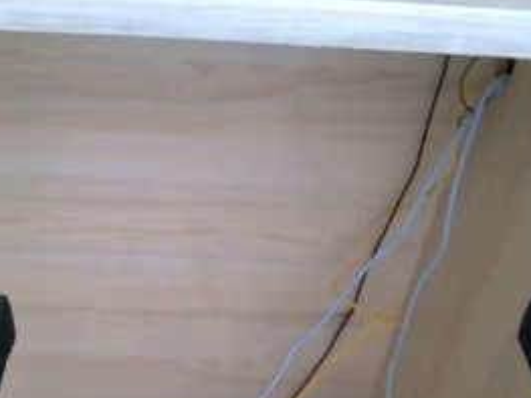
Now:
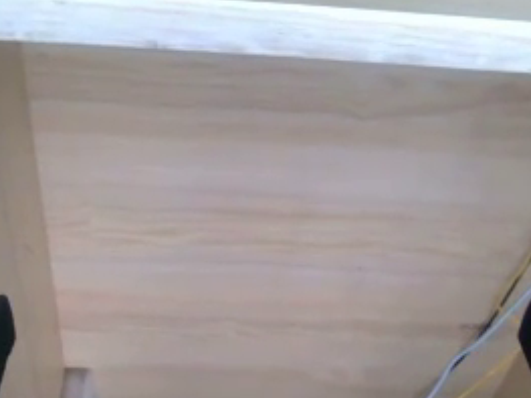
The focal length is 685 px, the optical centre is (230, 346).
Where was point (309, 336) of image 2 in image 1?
[172, 324]
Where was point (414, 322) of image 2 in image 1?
[275, 310]
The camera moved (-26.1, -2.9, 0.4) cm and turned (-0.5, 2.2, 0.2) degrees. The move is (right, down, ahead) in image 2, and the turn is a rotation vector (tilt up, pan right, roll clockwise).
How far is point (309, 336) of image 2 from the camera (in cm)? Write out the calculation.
Match in image 1: (172, 324)
Lens distortion: small
With the camera's turn undone = (172, 324) rotated by (0.5, -2.2, -0.2) degrees = (145, 318)
Parallax in x = 145 - 309 = -164 px
Pixels from centre = 145 - 230 = -85 px
Depth = (focal length * move right - pixels from centre * move ahead) / parallax = (685 * (-26.1) - (-85) * 0.4) / (-164) = (-17878.5 - (-34)) / (-164) = -17844.5 / (-164) = 108.8 cm
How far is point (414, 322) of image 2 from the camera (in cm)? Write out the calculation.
Match in image 1: (275, 310)
Lens distortion: small
With the camera's turn undone = (275, 310) rotated by (0.5, -2.2, -0.2) degrees = (249, 304)
Parallax in x = 249 - 414 = -165 px
Pixels from centre = 249 - 230 = 19 px
Depth = (focal length * move right - pixels from centre * move ahead) / parallax = (685 * (-26.1) - 19 * 0.4) / (-165) = (-17878.5 - 7.6) / (-165) = -17886.1 / (-165) = 108.4 cm
